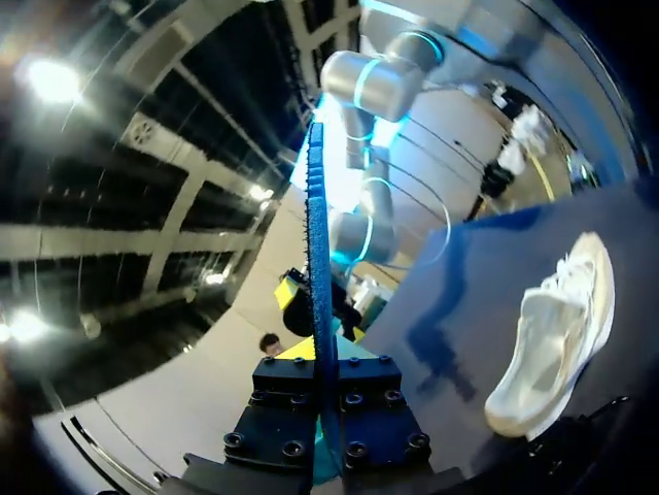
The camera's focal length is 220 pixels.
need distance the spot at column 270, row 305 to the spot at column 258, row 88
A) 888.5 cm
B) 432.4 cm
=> B
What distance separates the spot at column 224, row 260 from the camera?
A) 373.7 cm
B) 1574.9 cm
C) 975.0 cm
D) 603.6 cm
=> D
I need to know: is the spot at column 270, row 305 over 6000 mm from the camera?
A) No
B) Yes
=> A
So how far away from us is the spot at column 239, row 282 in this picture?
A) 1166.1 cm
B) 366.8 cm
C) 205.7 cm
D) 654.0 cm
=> D
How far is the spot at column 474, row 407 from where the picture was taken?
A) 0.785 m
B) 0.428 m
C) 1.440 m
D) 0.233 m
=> D
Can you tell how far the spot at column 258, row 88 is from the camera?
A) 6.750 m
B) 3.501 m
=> B
